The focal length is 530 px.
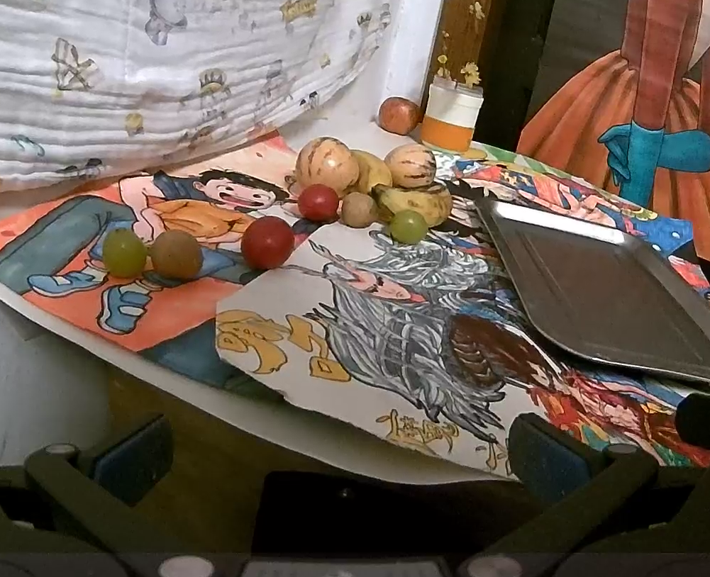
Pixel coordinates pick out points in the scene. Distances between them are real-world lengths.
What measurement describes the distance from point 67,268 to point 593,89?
0.991 m

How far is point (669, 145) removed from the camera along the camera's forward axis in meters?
0.893

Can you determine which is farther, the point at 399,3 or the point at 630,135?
the point at 630,135

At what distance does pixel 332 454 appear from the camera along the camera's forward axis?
180 mm

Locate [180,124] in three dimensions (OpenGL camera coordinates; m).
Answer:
(-0.122, 0.116, -0.343)

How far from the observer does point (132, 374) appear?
19.8 centimetres

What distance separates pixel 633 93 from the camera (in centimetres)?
88.5

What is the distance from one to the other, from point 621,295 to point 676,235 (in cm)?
23.1

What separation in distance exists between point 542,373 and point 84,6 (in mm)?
311

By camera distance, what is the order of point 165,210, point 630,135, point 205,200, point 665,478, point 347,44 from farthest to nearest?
point 630,135
point 347,44
point 205,200
point 165,210
point 665,478

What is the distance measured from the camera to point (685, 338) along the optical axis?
0.345 m

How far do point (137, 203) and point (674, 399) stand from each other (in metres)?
0.369

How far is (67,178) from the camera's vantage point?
28.5 centimetres

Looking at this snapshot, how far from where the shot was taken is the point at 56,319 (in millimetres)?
211

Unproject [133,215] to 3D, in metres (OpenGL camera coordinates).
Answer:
(-0.143, 0.047, -0.317)

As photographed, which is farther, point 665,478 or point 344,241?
point 344,241

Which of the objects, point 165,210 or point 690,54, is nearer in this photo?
point 165,210

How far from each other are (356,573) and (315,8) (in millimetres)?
504

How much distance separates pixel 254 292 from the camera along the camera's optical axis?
265 millimetres

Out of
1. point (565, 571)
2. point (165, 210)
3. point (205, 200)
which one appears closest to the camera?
point (565, 571)

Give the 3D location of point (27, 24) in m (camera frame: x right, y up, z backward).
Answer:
(-0.164, 0.134, -0.202)

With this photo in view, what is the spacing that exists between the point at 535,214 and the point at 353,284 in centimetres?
29.2

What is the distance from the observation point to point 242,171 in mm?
453
